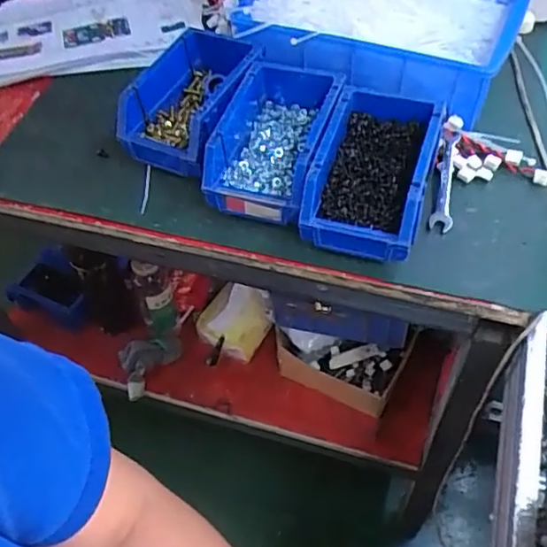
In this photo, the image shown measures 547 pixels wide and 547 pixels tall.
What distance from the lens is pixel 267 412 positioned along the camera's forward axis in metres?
0.890

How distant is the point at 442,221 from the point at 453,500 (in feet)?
2.628

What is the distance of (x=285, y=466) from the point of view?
1.255 metres

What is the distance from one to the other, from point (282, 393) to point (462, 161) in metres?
0.474

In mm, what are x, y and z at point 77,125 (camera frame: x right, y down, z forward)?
(-233, -176, 692)

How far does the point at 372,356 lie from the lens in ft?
2.862

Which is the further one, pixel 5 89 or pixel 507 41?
pixel 5 89

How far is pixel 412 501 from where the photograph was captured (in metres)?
1.127

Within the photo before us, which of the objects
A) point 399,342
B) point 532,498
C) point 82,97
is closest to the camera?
point 532,498

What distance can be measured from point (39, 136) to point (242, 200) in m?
0.297

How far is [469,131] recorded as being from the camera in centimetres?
61.1

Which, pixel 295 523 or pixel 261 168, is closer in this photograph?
pixel 261 168

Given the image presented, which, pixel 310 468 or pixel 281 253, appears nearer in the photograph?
pixel 281 253

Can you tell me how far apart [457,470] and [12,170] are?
0.956 m

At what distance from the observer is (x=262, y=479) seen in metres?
1.271

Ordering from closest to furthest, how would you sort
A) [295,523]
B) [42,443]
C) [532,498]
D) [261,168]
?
[42,443] < [532,498] < [261,168] < [295,523]

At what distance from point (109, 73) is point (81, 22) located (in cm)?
15.5

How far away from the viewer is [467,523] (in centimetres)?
113.1

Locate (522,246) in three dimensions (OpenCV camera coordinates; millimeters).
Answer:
(226, -25, 529)

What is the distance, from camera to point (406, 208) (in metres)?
0.482

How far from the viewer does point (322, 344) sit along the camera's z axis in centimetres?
87.7

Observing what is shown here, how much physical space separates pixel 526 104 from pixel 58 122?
1.798 ft

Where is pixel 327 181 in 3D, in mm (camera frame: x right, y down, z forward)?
(50, -85, 538)
